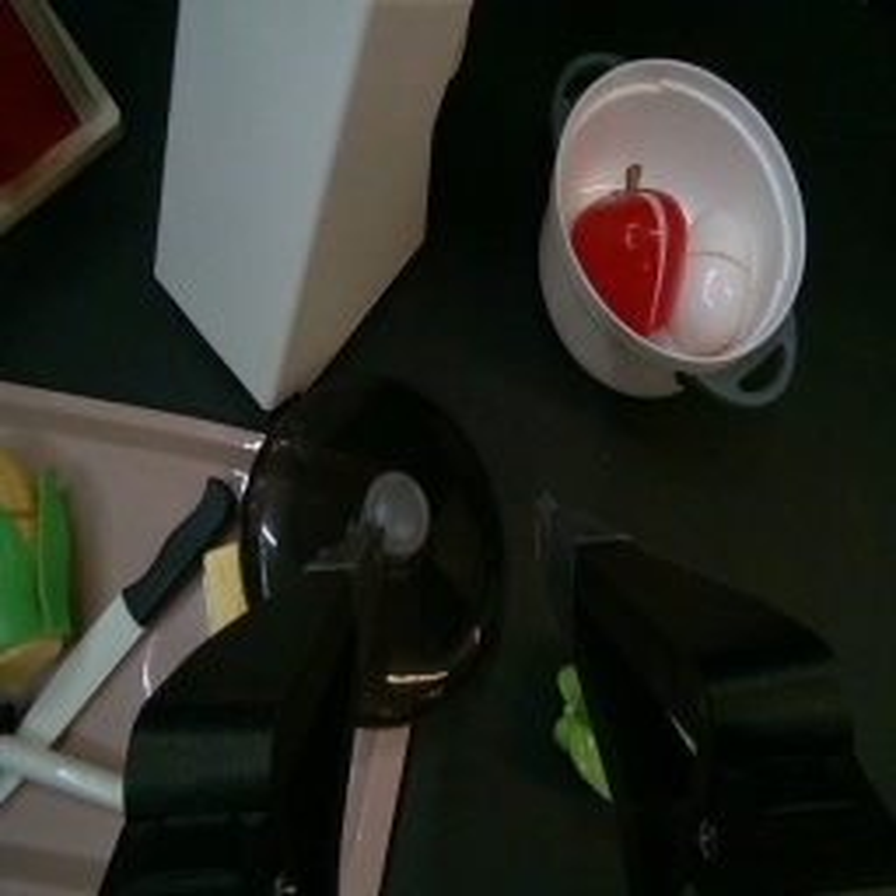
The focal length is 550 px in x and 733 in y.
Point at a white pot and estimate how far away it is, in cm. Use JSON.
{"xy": [600, 341], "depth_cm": 26.0}
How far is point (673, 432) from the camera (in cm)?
28.6
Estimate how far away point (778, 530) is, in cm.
28.0
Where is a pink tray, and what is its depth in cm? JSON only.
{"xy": [106, 474], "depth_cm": 24.8}
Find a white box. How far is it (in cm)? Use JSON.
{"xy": [316, 180], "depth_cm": 18.8}
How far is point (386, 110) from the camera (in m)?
0.20
